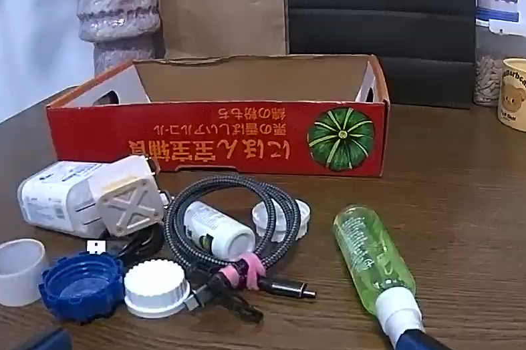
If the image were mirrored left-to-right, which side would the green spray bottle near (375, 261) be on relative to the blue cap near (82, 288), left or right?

left

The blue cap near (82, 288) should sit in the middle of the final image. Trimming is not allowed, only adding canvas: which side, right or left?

left

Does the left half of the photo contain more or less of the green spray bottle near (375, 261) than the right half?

less

